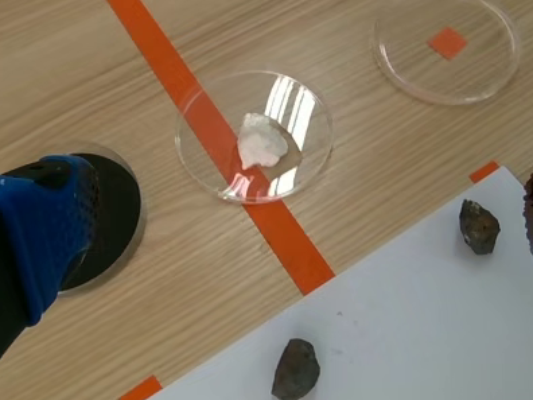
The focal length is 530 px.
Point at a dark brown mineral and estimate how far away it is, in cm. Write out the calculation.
Pixel: (298, 371)
Edges: (279, 363), (315, 381)
Apparent size = √((315 − 279)² + (381 − 363)²) = 40 px
Actual size ≈ 1.8 cm
Depth = focal length × actual size ÷ apparent size = 530 × 1.8 ÷ 40 = 23.9 cm
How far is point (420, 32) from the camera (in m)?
0.341
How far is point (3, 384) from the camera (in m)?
0.251
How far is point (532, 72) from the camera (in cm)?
32.7
